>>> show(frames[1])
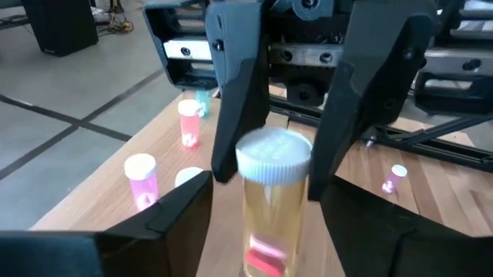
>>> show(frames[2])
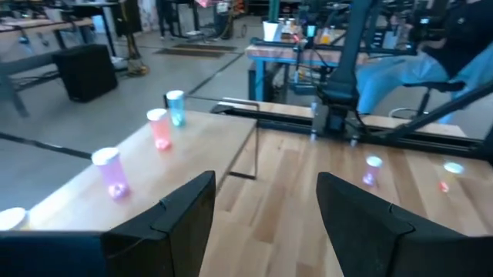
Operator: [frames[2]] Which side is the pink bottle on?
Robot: left
